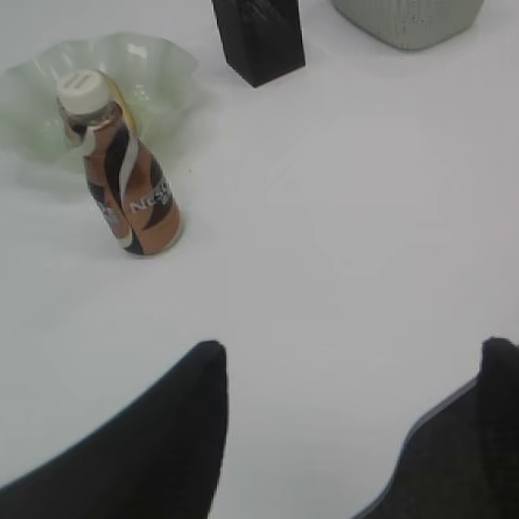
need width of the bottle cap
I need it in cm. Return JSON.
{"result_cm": 3.2}
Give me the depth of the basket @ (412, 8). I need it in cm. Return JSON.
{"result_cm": 63.9}
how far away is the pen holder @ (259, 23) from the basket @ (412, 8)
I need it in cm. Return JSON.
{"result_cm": 17.0}
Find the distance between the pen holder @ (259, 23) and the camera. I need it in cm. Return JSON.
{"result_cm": 61.5}
